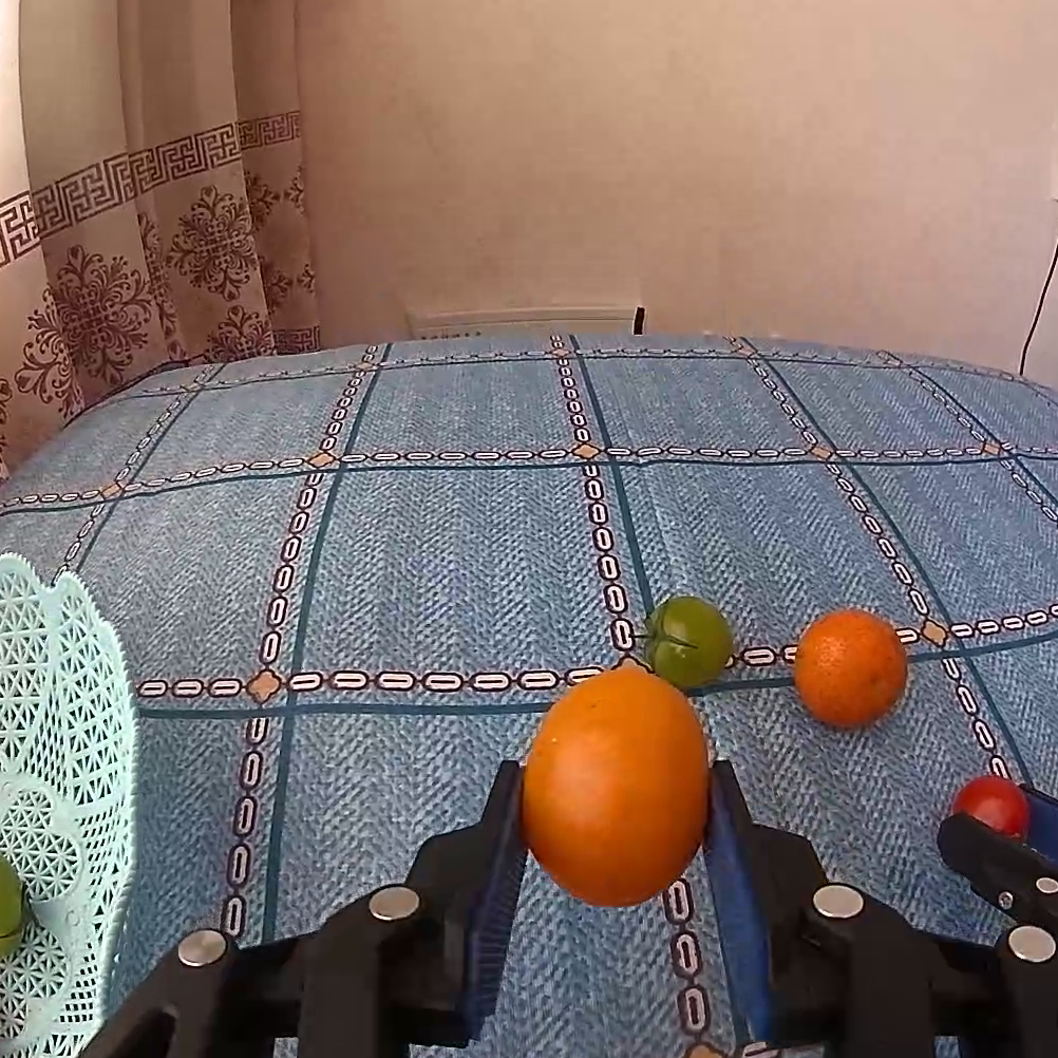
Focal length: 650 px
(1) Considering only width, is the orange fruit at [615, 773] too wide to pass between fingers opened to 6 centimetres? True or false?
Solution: False.
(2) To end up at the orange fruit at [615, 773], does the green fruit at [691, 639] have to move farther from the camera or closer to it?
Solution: Closer.
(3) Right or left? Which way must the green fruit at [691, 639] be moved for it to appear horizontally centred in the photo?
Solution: Left.
